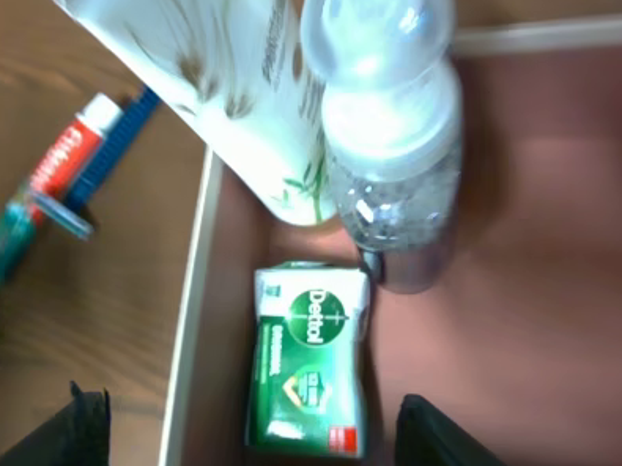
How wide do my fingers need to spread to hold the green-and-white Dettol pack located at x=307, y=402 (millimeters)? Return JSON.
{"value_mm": 49}
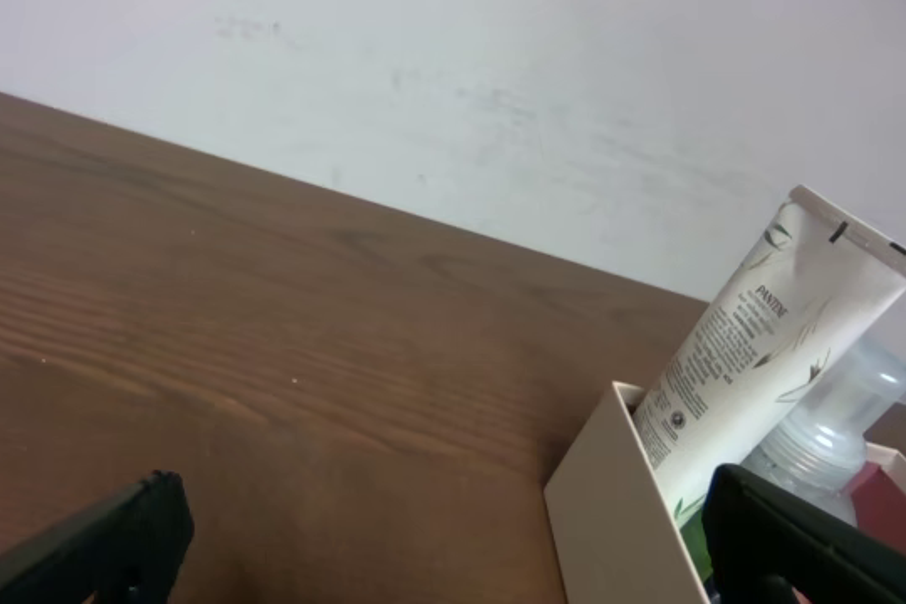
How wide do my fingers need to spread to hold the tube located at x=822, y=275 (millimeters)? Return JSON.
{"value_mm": 52}
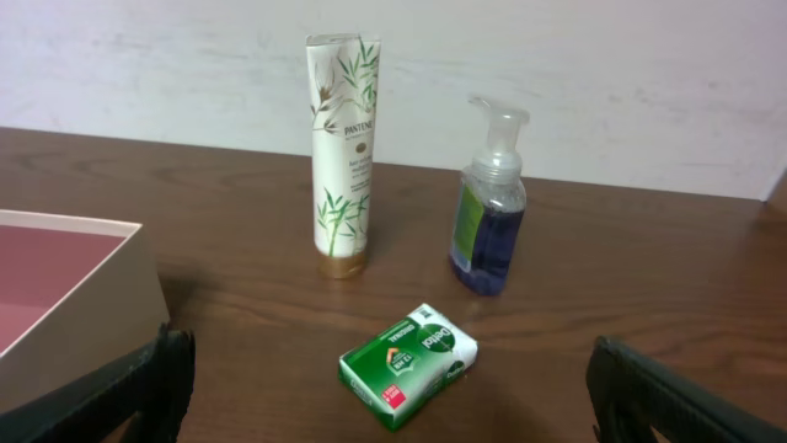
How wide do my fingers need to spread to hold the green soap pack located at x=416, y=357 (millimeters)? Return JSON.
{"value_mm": 54}
